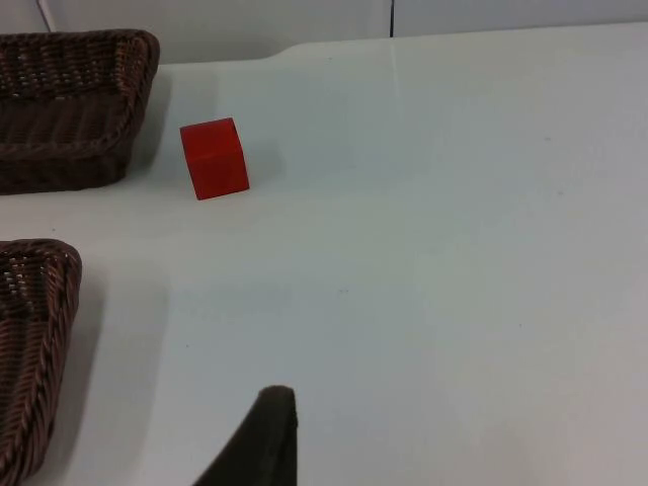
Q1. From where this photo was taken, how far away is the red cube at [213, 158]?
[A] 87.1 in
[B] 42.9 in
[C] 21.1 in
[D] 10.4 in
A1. [C] 21.1 in

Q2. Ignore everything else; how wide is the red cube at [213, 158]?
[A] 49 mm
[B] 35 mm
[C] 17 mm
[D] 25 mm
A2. [A] 49 mm

